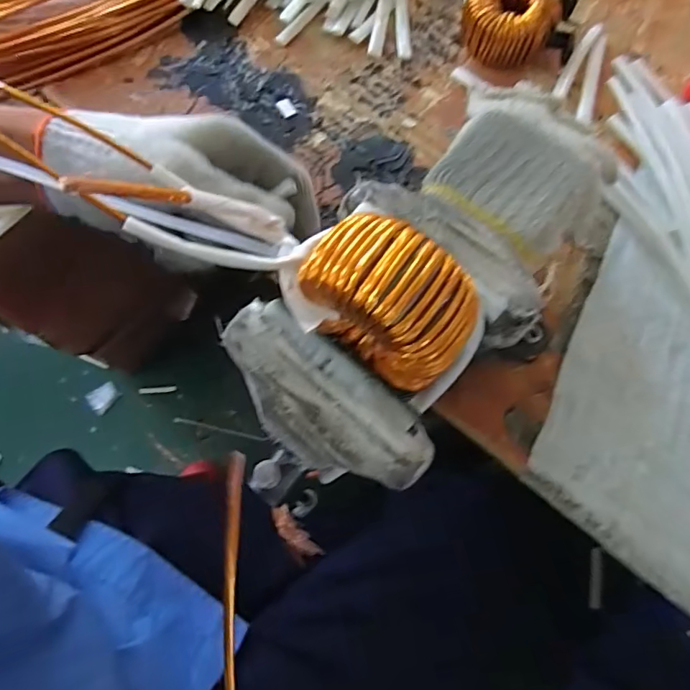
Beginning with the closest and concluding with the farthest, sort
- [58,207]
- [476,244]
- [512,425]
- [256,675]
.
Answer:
[476,244] < [58,207] < [512,425] < [256,675]

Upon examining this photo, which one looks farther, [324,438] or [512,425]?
[512,425]

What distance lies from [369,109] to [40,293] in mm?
601

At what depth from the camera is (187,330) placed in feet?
3.811

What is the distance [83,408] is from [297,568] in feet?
2.936

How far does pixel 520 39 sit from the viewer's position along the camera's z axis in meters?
0.396

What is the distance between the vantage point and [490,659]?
3.719 ft

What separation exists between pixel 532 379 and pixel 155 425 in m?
0.978

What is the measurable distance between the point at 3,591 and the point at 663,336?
1.431 feet

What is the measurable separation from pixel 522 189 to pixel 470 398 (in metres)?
0.143

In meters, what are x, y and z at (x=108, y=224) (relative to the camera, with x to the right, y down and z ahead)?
(-0.143, -0.073, 0.306)

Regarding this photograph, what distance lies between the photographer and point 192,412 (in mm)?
1155

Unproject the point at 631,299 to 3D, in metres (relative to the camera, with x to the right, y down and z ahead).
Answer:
(0.197, -0.033, 0.368)

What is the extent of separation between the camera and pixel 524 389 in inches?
13.92

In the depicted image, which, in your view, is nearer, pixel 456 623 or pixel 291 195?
pixel 291 195

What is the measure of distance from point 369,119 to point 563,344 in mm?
231

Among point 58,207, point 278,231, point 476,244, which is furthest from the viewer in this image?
point 58,207

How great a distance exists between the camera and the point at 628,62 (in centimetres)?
42.4

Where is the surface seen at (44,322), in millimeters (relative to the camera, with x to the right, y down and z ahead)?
(-488, -38, 830)

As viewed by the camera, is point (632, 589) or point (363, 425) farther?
point (632, 589)

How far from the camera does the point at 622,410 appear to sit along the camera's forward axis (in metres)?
0.345

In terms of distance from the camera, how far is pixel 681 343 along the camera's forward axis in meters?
0.357

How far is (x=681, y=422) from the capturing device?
1.120 ft
